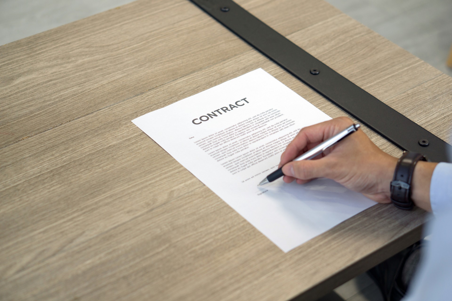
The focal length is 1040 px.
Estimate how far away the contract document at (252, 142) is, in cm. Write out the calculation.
Opposite edges: (132, 120), (374, 202)
Real size ~ 34.0 cm
Apparent size = sqrt((374 - 132)**2 + (202 - 120)**2) = 256 px
Depth = focal length * real size / apparent size = 1040 * 34.0 / 256 = 138.1 cm
